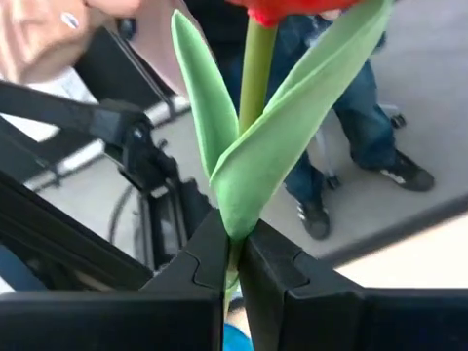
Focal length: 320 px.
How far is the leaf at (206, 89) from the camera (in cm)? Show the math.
Physical span: about 1.1 cm
Opposite edges: (188, 94), (224, 85)
Span in pixels = sqrt((224 - 188)^2 + (94 - 85)^2) = 37 px
Distance from the camera = focal length * physical span / span in pixels = 320 * 1.1 / 37 = 9.5 cm
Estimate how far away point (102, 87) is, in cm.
208.4
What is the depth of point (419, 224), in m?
0.33
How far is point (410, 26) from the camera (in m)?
1.80
